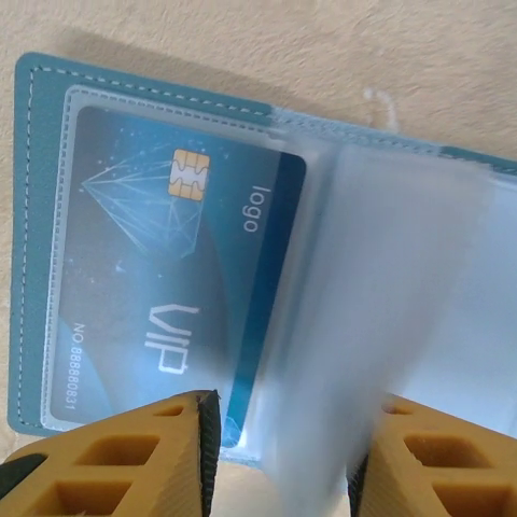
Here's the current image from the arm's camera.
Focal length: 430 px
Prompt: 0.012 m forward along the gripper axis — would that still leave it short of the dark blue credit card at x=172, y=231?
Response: yes

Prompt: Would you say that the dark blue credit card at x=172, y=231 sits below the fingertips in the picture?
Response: no

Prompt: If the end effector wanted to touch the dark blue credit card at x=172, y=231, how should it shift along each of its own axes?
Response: 2.8 cm to the left, 3.0 cm up, 2.8 cm forward

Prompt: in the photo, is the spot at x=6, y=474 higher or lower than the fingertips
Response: lower

